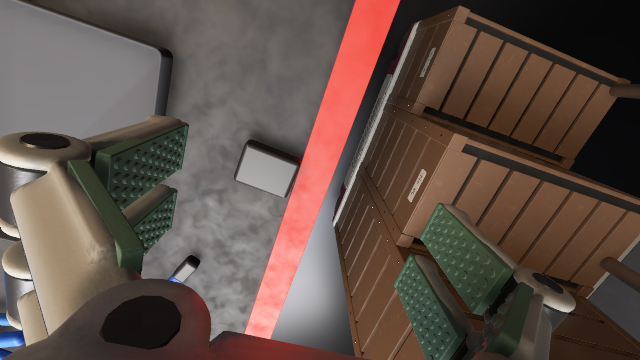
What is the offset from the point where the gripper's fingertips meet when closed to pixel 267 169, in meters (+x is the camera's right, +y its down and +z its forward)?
(-0.065, -0.030, 0.249)

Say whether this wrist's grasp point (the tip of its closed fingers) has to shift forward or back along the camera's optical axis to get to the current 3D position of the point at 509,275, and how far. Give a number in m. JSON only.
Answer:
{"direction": "back", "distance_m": 0.041}

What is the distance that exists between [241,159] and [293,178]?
0.074 meters

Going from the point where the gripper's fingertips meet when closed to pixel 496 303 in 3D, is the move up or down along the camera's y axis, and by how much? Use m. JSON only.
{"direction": "down", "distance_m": 0.024}

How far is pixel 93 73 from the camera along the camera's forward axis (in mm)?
346

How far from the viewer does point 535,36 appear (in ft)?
3.333

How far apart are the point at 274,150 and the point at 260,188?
5.7 centimetres

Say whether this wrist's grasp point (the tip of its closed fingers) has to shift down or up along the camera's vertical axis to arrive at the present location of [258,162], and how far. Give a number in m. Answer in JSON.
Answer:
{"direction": "up", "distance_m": 0.039}

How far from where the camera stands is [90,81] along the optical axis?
35.0 cm

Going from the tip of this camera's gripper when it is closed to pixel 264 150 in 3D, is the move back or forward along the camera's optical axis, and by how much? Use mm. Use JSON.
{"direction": "forward", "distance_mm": 241}

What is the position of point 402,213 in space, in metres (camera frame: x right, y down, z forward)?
(0.177, 0.072, 0.595)

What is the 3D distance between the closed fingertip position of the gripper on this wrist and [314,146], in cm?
26.8

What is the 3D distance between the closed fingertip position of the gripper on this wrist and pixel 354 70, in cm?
27.8

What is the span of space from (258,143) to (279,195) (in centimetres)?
7.8

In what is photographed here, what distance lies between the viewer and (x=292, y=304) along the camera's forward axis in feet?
4.761

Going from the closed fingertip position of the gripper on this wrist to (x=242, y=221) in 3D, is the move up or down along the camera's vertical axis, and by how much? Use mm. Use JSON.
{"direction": "down", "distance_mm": 50}

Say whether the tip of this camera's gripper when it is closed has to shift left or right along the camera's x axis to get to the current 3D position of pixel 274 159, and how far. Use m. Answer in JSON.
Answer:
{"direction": "left", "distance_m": 0.054}

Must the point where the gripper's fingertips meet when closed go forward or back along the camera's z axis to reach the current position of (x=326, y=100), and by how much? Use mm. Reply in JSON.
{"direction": "forward", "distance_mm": 237}

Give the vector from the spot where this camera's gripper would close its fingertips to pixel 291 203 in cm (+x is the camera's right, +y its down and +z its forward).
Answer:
(-3.6, 2.0, 29.2)

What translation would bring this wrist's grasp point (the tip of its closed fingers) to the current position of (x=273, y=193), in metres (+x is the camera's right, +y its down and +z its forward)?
(-0.059, 0.003, 0.263)
